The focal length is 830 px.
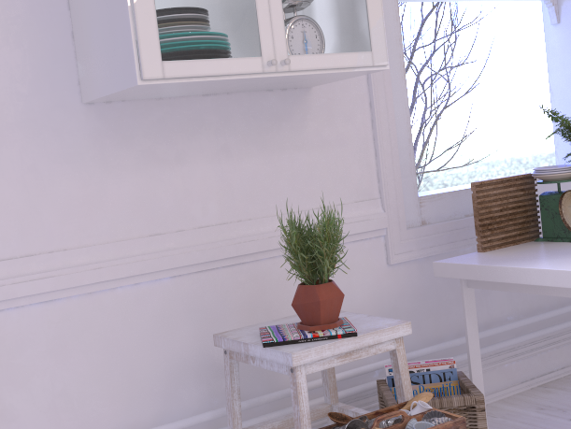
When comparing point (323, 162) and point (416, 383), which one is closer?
point (416, 383)

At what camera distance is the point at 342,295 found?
221 centimetres

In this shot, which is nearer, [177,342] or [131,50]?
[131,50]

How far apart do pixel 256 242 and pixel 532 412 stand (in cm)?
122

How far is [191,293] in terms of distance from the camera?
2.54 meters

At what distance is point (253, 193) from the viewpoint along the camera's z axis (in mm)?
2673

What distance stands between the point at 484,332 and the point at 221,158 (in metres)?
1.27

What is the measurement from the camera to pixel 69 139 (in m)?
2.32

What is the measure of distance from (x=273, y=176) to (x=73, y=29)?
31.3 inches

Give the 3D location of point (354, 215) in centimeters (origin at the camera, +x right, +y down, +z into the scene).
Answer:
(24, 0, 289)

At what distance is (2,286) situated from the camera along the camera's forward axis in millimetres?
2191

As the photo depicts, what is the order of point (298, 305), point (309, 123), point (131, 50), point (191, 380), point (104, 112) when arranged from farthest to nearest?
point (309, 123)
point (191, 380)
point (104, 112)
point (298, 305)
point (131, 50)

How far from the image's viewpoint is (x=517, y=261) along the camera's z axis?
2555 millimetres

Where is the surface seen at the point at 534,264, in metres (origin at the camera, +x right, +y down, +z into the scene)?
(0.72, 0.15, 2.46)

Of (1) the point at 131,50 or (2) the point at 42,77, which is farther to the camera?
(2) the point at 42,77

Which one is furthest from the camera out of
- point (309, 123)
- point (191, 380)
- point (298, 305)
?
point (309, 123)

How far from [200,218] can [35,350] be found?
2.09 feet

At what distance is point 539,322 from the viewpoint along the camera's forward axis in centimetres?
345

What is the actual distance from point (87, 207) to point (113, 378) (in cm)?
50

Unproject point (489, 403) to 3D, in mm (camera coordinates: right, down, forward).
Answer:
(762, 709, 3169)

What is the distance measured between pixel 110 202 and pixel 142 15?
0.61 m

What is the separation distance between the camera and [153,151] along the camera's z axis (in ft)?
8.11

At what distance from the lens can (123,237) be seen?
2416mm
